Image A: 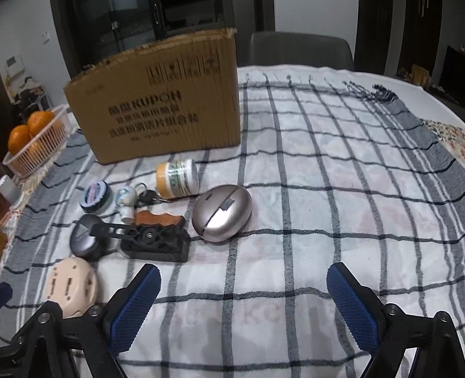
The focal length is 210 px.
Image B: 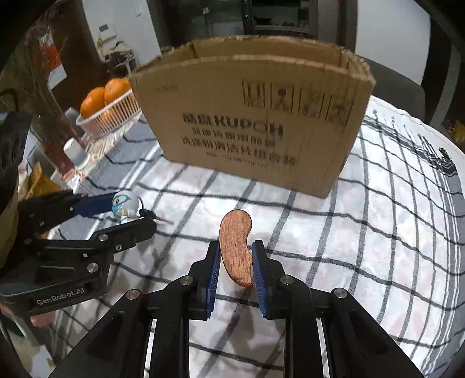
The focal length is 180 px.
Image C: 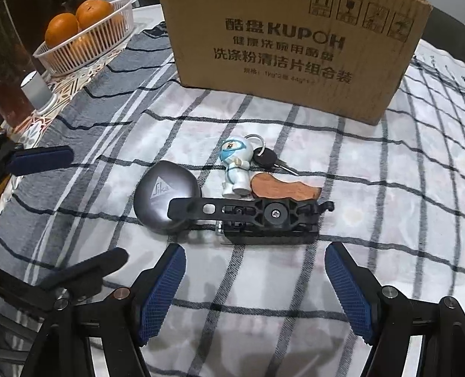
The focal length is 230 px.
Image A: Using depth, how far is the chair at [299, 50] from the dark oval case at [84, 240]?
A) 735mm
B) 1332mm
A)
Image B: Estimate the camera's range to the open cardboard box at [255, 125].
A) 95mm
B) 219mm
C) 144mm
C)
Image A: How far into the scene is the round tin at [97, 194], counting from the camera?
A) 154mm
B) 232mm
B)
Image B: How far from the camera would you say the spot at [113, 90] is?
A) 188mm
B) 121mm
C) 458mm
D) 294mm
D)
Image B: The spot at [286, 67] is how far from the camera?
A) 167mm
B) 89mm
B)
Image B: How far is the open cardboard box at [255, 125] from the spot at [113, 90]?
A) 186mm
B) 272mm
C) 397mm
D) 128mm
C)
